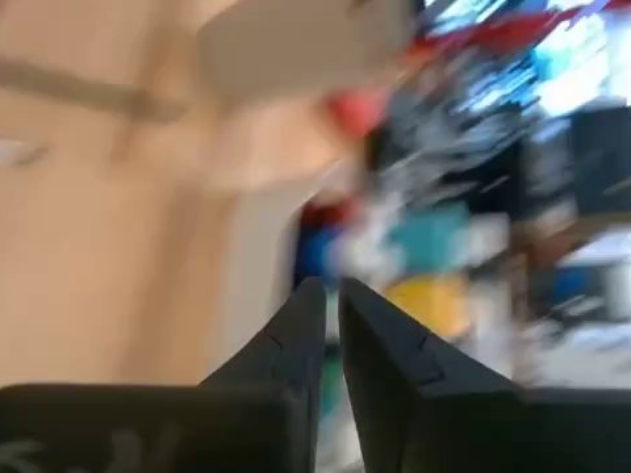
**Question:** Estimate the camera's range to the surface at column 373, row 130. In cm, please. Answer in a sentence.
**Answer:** The surface at column 373, row 130 sits 54.9 centimeters from the camera.

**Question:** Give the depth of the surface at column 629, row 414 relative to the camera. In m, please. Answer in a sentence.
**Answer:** From where the picture was taken, the surface at column 629, row 414 is about 0.036 meters away.

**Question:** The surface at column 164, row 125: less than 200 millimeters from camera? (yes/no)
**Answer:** no

